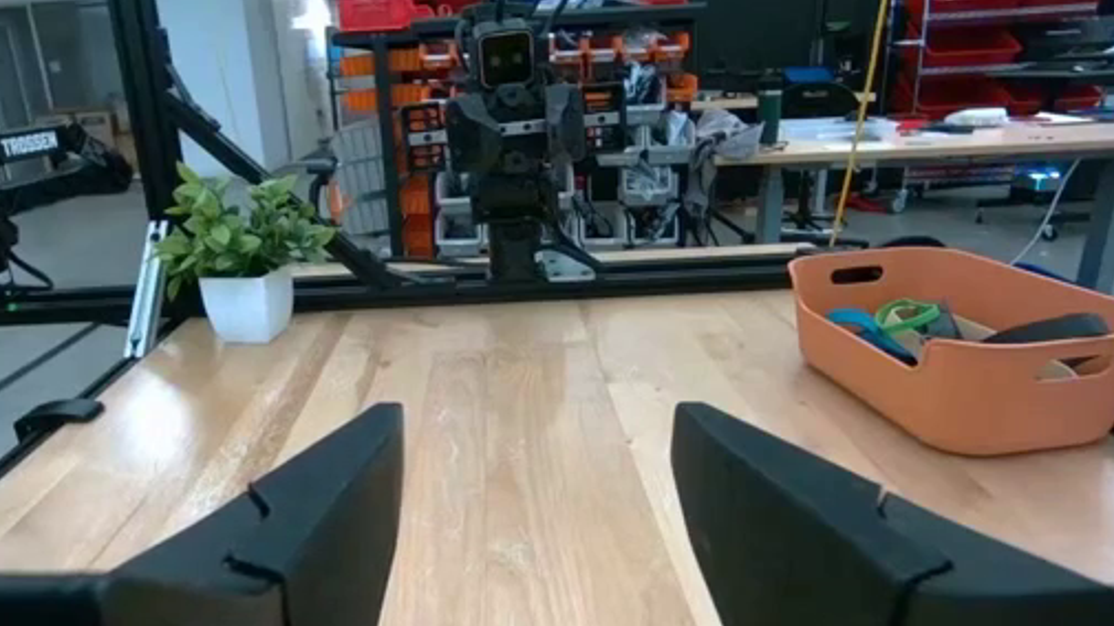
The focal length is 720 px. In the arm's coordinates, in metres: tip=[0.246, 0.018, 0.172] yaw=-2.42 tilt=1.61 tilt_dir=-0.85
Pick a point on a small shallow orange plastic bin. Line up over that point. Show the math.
Small shallow orange plastic bin: pixel (976, 404)
Spot straight below the gripper: below the picture
Error right in the picture: about 0.273 m
Error up in the picture: about 0.273 m
Picture right, in the arm's axes = (cos(yaw), sin(yaw)) = (cos(-2.42), sin(-2.42)) = (-0.751, -0.661)
Picture up, in the arm's axes = (-sin(yaw), cos(yaw)) = (0.661, -0.751)
Move = error right * picture right + error up * picture up = 0.273 * (-0.751, -0.661) + 0.273 * (0.661, -0.751) = (-0.025, -0.385) m
New position = tip + move = (0.246, 0.018) + (-0.025, -0.385) = (0.221, -0.367) m
Distance to move = sqrt((-0.025)^2 + (-0.385)^2) = 0.386 m
Lined up before moving (within 0.02 m)? 0.386 >= 0.02, so no
